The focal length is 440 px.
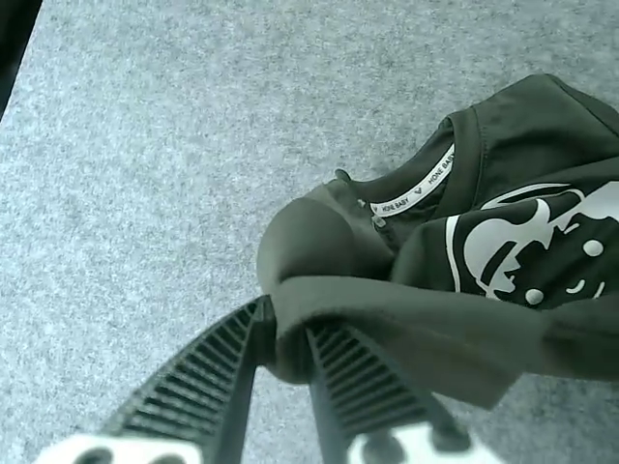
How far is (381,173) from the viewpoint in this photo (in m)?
0.307

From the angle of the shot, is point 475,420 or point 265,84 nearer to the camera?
point 475,420

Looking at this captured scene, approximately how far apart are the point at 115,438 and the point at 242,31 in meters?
0.331

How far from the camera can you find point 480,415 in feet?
0.905

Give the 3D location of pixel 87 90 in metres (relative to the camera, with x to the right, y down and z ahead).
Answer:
(-0.183, -0.119, 0.365)

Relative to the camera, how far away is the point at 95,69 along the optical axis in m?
0.366

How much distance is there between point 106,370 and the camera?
332 mm

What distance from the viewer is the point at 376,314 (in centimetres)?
12.5

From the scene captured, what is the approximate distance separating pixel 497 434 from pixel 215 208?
0.244 meters

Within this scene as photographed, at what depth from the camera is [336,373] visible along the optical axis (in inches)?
3.88

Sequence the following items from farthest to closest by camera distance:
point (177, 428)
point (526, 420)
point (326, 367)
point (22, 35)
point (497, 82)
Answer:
point (22, 35)
point (497, 82)
point (526, 420)
point (326, 367)
point (177, 428)

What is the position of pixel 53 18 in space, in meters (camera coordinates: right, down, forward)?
(-0.222, -0.187, 0.382)

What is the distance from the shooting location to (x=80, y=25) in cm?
37.5

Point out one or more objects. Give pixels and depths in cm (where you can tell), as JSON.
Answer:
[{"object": "white printed graphic", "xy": [522, 246]}, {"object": "collar", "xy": [464, 130], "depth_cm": 25.2}, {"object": "white neck label", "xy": [413, 192], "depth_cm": 24.8}]

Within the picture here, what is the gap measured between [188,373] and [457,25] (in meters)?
0.307

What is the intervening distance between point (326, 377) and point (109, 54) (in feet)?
1.194

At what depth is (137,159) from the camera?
34.7 cm

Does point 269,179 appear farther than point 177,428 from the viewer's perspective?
Yes
